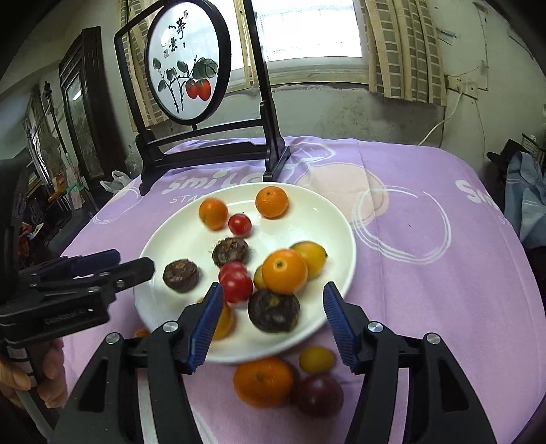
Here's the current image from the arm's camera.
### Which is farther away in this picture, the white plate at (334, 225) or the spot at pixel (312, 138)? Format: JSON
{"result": "spot at pixel (312, 138)"}

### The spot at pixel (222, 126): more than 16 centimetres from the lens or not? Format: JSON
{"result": true}

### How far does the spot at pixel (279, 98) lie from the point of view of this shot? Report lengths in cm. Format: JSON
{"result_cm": 84.6}

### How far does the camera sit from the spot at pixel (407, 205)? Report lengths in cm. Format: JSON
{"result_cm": 25.8}

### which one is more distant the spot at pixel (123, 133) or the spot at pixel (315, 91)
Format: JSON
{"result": "spot at pixel (123, 133)"}

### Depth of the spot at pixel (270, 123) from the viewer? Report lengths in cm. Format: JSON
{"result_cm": 34.1}

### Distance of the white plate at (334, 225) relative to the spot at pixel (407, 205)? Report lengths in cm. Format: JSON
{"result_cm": 12.9}

